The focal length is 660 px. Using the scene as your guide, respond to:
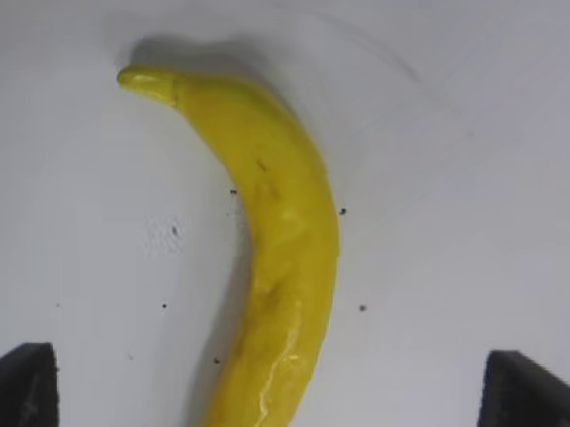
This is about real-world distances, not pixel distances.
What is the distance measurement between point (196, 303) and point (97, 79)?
10.1cm

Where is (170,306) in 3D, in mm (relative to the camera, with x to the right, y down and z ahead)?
(-48, 39, 279)

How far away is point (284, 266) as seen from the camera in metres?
0.247

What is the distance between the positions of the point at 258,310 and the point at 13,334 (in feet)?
0.347

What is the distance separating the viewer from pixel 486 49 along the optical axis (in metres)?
0.281

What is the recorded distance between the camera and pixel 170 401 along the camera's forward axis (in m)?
0.283

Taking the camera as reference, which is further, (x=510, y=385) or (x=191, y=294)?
(x=191, y=294)

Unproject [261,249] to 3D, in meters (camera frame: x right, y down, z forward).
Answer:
(-0.009, 0.014, 0.249)

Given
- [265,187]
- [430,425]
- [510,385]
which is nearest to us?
[510,385]

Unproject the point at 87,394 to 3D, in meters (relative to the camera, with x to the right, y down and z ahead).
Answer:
(-0.084, 0.077, 0.279)

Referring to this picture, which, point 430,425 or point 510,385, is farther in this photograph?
point 430,425

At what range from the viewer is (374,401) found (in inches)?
11.53

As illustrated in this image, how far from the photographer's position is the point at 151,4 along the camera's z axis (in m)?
0.265

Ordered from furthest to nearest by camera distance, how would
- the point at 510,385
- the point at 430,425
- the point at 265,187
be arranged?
the point at 430,425 > the point at 265,187 > the point at 510,385

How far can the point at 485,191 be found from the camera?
0.942 ft

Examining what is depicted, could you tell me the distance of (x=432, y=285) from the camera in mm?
289

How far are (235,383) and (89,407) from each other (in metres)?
0.071

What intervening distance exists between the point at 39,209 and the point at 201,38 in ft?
0.316

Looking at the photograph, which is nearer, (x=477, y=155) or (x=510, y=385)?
(x=510, y=385)

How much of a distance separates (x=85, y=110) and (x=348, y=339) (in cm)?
14.7

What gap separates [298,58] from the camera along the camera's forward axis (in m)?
0.273

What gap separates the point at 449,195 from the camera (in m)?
0.286

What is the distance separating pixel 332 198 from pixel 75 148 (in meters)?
0.106
